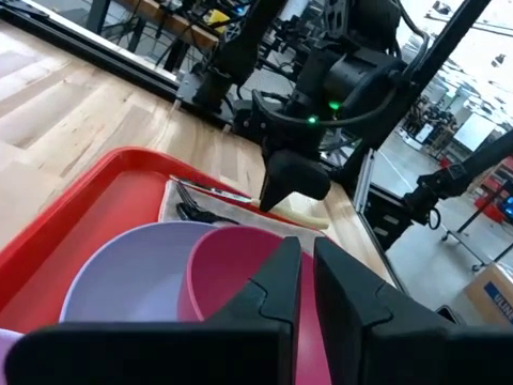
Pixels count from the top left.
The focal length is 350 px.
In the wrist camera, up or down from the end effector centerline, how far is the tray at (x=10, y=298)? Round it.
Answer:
down 9 centimeters
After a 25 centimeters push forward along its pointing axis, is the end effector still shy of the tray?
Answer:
no
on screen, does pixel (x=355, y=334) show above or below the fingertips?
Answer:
below
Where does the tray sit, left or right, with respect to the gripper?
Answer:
left
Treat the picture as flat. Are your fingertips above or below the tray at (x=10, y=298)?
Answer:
above
